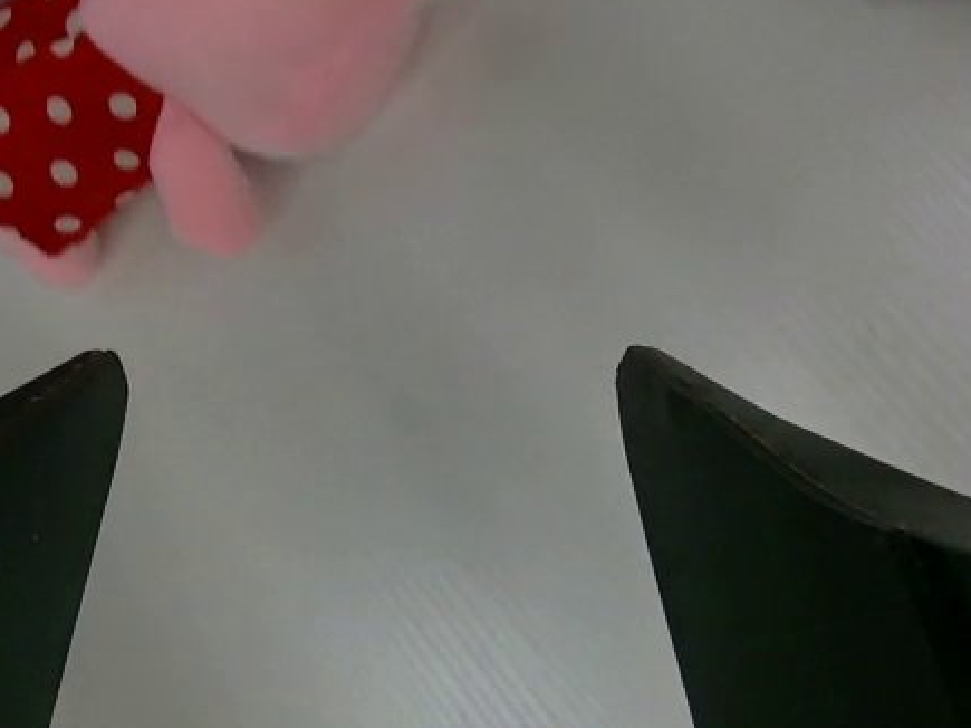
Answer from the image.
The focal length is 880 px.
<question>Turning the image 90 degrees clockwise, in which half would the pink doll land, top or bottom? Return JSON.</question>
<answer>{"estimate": "top"}</answer>
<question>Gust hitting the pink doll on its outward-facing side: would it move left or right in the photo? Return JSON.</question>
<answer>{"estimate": "right"}</answer>
